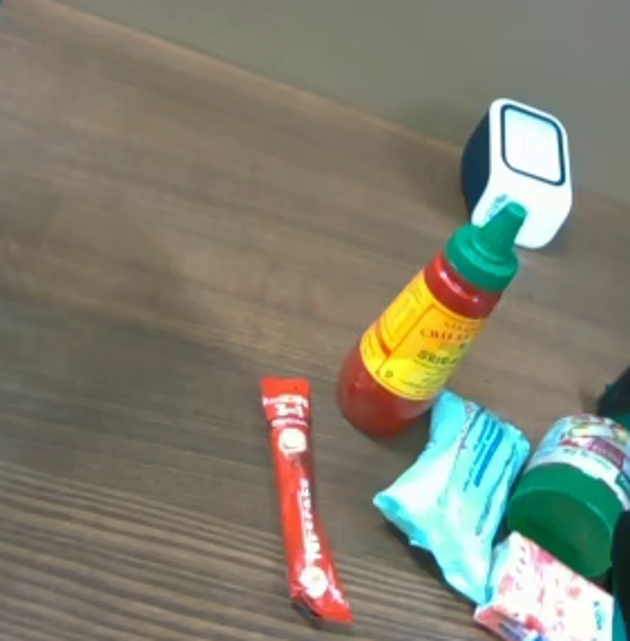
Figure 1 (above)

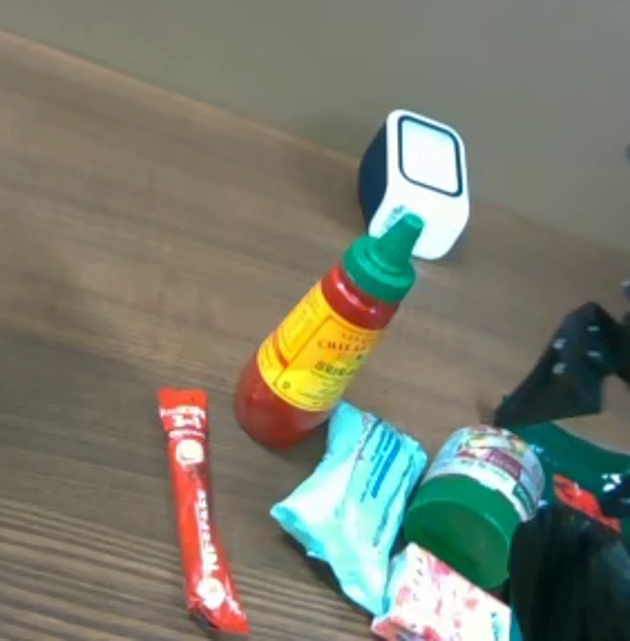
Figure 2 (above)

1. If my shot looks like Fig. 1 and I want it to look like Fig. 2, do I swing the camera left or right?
Right
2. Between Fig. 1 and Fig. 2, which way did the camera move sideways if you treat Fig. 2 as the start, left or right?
Left
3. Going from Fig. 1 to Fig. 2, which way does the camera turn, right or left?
Right
